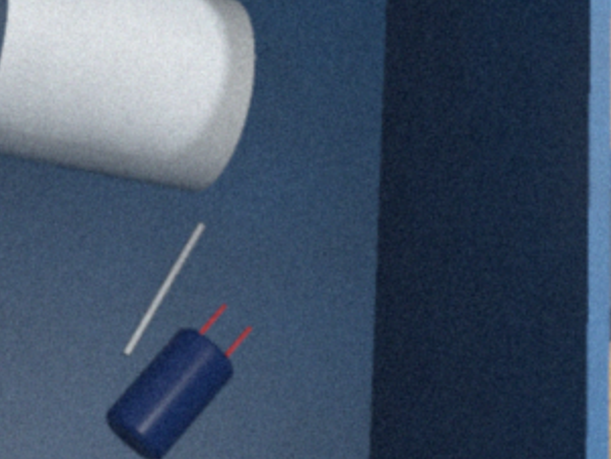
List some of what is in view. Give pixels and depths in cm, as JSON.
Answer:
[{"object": "mug", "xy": [94, 70], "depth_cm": 64.6}, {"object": "plug", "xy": [171, 392], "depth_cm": 72.5}]

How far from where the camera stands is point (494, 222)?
0.65 m

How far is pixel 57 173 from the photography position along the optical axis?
76.0cm

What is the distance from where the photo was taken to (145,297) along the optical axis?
2.485ft

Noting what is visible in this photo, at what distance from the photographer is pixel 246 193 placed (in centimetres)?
77.7
